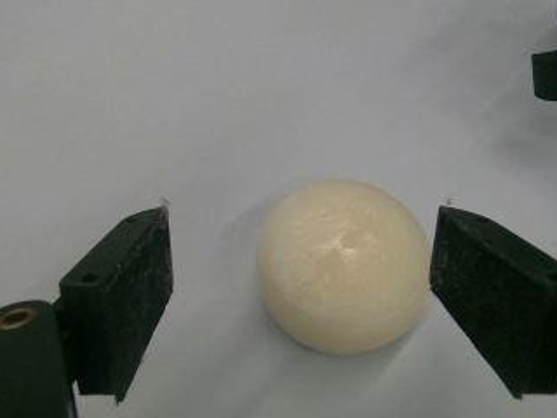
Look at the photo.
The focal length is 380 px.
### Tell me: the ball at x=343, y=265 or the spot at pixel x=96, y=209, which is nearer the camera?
The ball at x=343, y=265

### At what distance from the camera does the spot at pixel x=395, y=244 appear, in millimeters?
Approximately 140 millimeters

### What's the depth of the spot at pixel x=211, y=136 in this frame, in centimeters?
Approximately 21.2 centimeters

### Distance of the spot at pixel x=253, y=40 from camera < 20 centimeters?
No

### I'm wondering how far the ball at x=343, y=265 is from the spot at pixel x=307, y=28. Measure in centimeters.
Approximately 19.7 centimeters

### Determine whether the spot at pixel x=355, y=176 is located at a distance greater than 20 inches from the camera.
No

